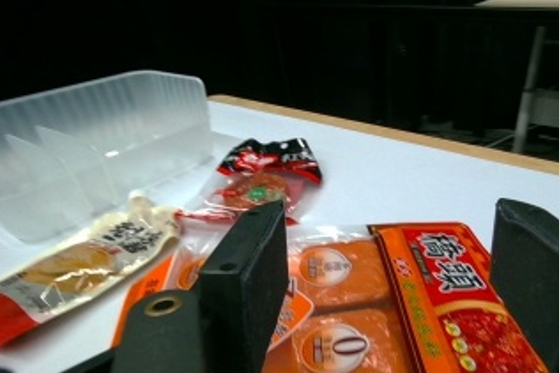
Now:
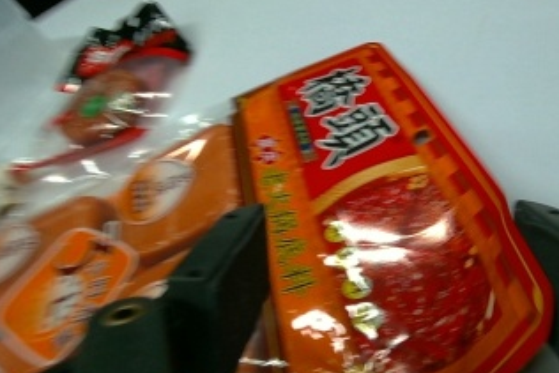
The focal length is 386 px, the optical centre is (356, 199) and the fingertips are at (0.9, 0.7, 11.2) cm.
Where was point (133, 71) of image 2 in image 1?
[284, 180]
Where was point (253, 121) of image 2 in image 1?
[390, 246]
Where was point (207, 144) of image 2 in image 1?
[359, 249]
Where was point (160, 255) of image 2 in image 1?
[332, 309]
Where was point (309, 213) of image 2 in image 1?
[433, 313]
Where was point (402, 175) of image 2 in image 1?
[492, 312]
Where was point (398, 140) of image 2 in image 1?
[487, 292]
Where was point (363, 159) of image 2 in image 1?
[465, 295]
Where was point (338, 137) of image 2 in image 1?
[448, 276]
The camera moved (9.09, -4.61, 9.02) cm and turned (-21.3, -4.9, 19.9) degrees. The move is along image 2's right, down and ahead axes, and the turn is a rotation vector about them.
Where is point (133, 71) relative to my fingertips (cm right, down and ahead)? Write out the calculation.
Match in image 1: (284, 180)
Lens distortion: small
With the camera's turn undone = (284, 180) rotated by (21.3, 4.9, -19.9) degrees = (285, 54)
Disparity in x = 285 - 133 = 152 px
Pixels from centre = 285 - 356 = -71 px
Depth = (focal length * move right - pixels from centre * move ahead) / disparity = (386 * 9.09 - (-71) * 9.02) / 152 = (3508.74 - (-640.42)) / 152 = 4149.16 / 152 = 27.3 cm
Right of the camera: about -15.9 cm
Down from the camera: about -9.2 cm
From the fingertips = (right, down, depth) - fingertips = (-15.9, -9.2, 27.3) - (0.9, 0.7, 11.2) = (-16.8, -9.9, 16.1) cm
Between the fingers? no
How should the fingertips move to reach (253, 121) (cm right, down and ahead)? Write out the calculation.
Match in image 1: (390, 246)
Lens distortion: small
With the camera's turn undone = (390, 246) rotated by (21.3, 4.9, -19.9) degrees = (414, 81)
Disparity in x = 414 - 253 = 161 px
Pixels from centre = 414 - 356 = 58 px
Depth = (focal length * move right - pixels from centre * move ahead) / disparity = (386 * 9.09 - 58 * 9.02) / 161 = (3508.74 - 523.16) / 161 = 2985.58 / 161 = 18.5 cm
Right of the camera = (x - centre x) * depth / focal length = (253 - 356) * 18.5 / 386 = -4.9 cm
Down from the camera = (y - centre y) * depth / focal length = (121 - 199) * 18.5 / 386 = -3.7 cm
From the fingertips = (right, down, depth) - fingertips = (-4.9, -3.7, 18.5) - (0.9, 0.7, 11.2) = (-5.8, -4.4, 7.3) cm
Between the fingers? no
